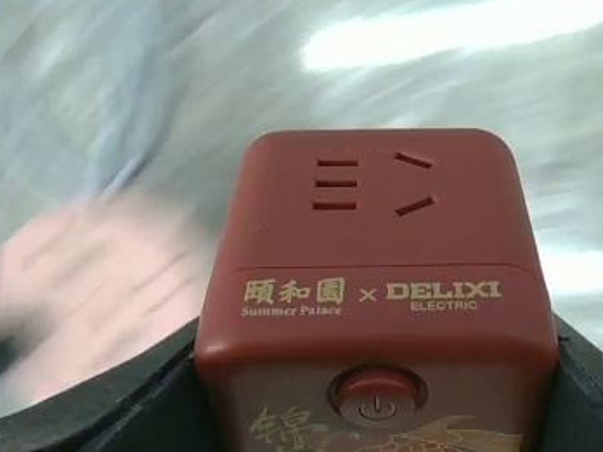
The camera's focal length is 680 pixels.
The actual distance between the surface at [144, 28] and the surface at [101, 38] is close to 0.041 meters.
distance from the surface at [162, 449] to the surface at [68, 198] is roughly 0.450 meters
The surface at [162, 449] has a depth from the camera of 0.103 meters.
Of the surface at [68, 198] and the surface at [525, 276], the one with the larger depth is the surface at [68, 198].
